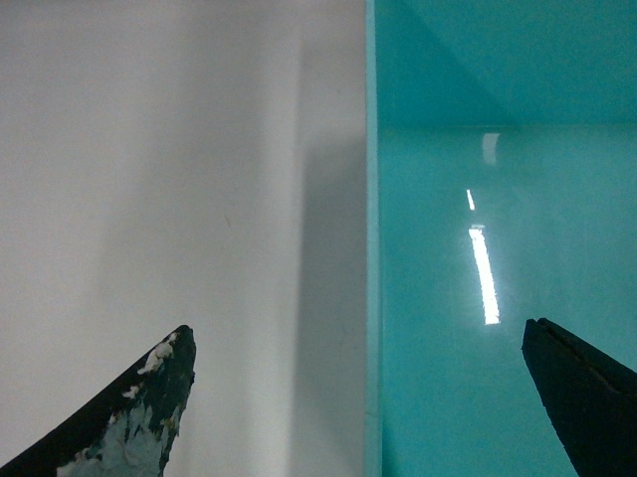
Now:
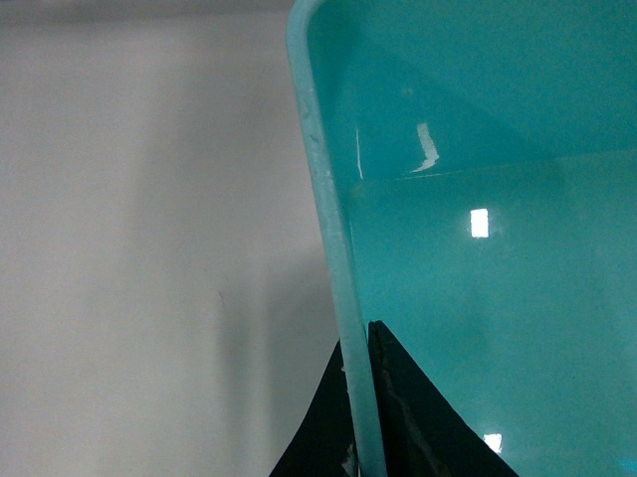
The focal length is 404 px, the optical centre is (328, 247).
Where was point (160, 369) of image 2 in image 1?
[170, 286]
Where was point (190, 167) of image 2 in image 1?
[193, 104]
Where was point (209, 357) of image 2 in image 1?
[217, 274]
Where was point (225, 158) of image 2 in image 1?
[227, 95]
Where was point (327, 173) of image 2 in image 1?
moved
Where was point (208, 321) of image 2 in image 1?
[215, 242]
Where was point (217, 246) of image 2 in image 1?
[222, 174]
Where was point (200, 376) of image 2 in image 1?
[209, 291]
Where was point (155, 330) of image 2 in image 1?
[164, 251]
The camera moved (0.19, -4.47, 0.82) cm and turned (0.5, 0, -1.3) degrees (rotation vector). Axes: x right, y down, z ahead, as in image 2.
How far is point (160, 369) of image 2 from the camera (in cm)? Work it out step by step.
In image 1: (170, 286)
Lens distortion: small
Corrected for the turn = (170, 286) rotated by (-0.5, 0, 1.3) degrees = (169, 286)
Disparity in y = 286 − 369 = -83 px
Pixels from centre = 286 − 247 = 39 px
Depth = (focal length × move down − pixels from centre × move ahead) ÷ disparity = (404 × (-4.47) − 39 × 0.82) ÷ (-83) = (-1805.88 − 31.98) ÷ (-83) = -1837.86 ÷ (-83) = 22.1 cm
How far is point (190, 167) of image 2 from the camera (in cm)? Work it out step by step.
In image 1: (193, 104)
Lens distortion: small
Corrected for the turn = (193, 104) rotated by (-0.5, 0, 1.3) degrees = (197, 105)
Disparity in y = 105 − 167 = -62 px
Pixels from centre = 105 − 247 = -142 px
Depth = (focal length × move down − pixels from centre × move ahead) ÷ disparity = (404 × (-4.47) − (-142) × 0.82) ÷ (-62) = (-1805.88 − (-116.44)) ÷ (-62) = -1689.44 ÷ (-62) = 27.2 cm
